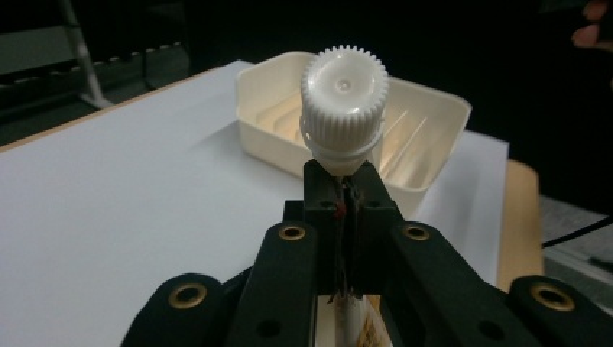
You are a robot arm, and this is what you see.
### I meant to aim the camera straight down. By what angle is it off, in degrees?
52

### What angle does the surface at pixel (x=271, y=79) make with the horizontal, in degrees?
79

